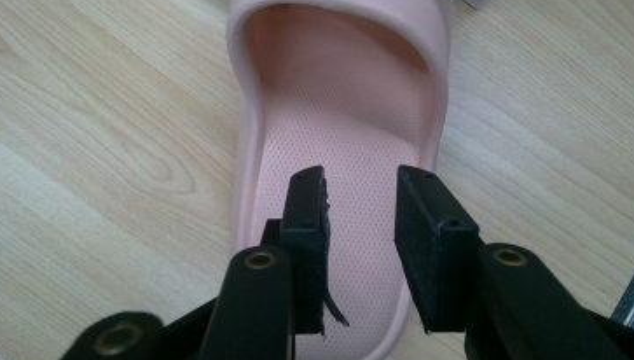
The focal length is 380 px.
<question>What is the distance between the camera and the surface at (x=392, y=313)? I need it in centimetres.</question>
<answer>16.6 centimetres</answer>
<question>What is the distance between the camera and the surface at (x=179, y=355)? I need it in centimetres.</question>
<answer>6.3 centimetres</answer>
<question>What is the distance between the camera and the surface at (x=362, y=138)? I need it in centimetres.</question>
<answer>16.9 centimetres</answer>
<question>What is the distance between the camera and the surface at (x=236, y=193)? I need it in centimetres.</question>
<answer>17.1 centimetres</answer>
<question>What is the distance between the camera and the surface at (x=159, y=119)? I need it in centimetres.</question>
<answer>19.8 centimetres</answer>
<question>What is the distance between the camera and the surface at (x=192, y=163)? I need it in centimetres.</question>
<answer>19.7 centimetres</answer>
